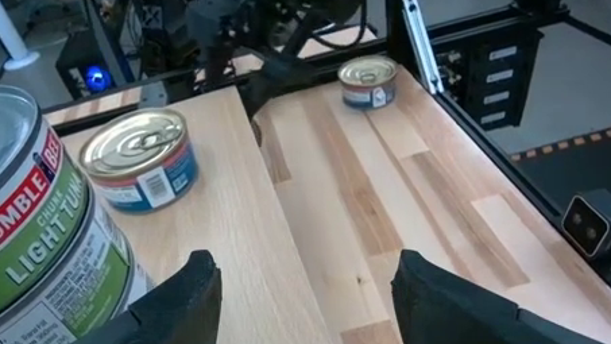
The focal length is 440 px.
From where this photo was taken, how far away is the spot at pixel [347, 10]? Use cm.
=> ~46.5 centimetres.
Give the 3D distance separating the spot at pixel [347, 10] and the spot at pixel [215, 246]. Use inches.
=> ~11.7 inches.
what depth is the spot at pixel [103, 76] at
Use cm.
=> ~205.0 centimetres.
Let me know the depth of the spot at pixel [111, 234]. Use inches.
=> ~5.5 inches.
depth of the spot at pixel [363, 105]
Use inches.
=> ~25.7 inches.
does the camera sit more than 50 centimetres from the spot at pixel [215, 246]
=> No.
